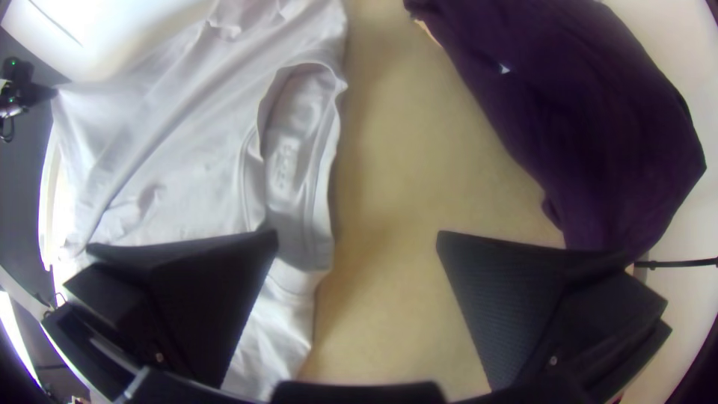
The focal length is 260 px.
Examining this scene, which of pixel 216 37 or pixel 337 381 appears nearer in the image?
pixel 337 381

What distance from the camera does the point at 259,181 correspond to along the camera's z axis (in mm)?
216

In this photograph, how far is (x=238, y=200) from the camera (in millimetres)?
215

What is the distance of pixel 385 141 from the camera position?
21.6 cm

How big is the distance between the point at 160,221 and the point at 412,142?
0.935 feet

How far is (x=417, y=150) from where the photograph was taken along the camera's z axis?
0.21 metres

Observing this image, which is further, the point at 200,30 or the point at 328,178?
the point at 200,30

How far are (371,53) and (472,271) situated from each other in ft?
0.74

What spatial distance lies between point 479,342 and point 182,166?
0.985 feet

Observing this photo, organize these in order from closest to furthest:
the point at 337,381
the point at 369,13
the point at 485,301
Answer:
the point at 485,301, the point at 337,381, the point at 369,13

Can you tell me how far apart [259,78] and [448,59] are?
0.20 metres

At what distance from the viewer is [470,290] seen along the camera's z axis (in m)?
0.08

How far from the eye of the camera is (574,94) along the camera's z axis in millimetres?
120

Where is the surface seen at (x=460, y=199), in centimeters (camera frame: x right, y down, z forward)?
(8.2, 2.3, 19.7)

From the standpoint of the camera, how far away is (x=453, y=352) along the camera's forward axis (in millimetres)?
166

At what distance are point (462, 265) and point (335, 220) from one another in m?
0.13

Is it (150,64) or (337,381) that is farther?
(150,64)

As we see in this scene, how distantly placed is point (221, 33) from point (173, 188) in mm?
220

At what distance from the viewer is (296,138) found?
0.736 feet

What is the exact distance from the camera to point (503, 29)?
5.80 inches

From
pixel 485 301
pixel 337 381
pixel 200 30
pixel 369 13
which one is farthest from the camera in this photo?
pixel 200 30

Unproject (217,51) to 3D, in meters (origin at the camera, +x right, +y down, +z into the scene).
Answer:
(-0.188, -0.158, 0.275)

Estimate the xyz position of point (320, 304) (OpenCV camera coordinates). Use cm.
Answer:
(-3.2, 11.0, 19.0)
